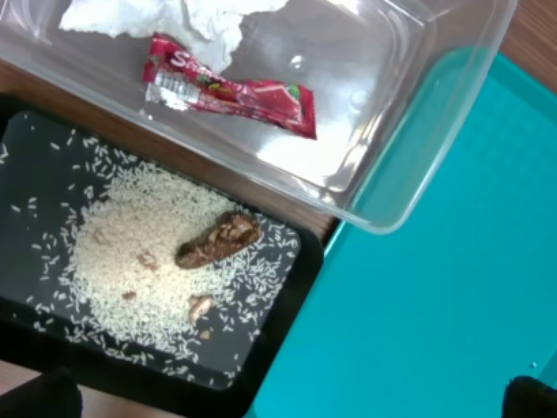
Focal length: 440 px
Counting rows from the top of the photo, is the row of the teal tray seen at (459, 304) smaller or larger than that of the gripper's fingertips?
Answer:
The row number is smaller for the teal tray seen at (459, 304).
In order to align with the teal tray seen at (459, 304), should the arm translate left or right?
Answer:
My answer: right.
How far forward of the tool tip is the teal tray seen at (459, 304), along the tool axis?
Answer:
290 mm.
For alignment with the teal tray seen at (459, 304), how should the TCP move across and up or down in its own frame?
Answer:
You'd move 164 mm to the right and 178 mm down.
